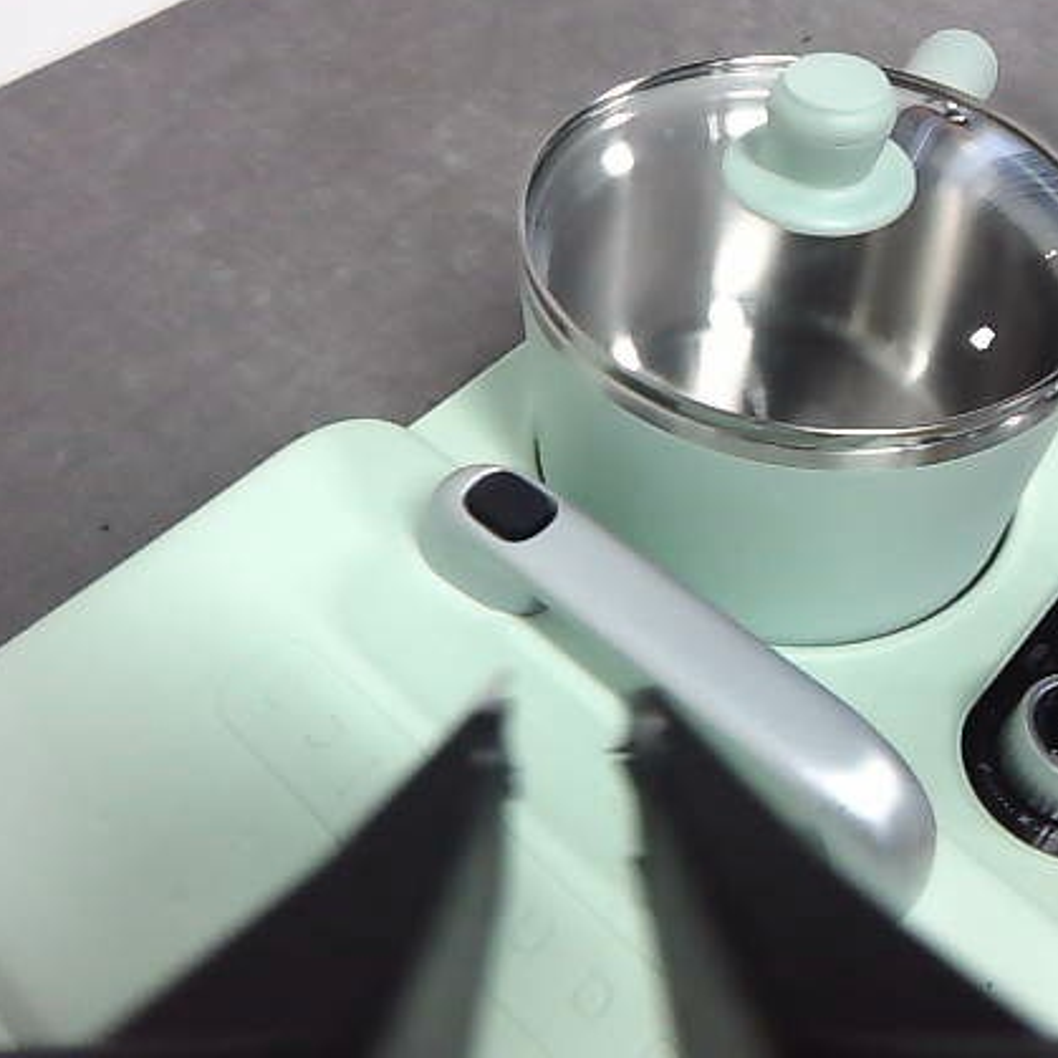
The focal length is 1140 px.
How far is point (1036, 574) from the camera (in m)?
0.347
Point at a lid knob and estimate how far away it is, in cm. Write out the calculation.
Location: (824, 172)
Edge pixels: (783, 226), (888, 81)
Size in pixels = √((888 − 783)² + (226 − 81)²) = 179 px
True size ≈ 4.2 cm
Distance from the camera = focal length × true size ÷ size in pixels = 1140 × 4.2 ÷ 179 = 26.7 cm
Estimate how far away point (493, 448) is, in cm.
37.6
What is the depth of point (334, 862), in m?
0.087
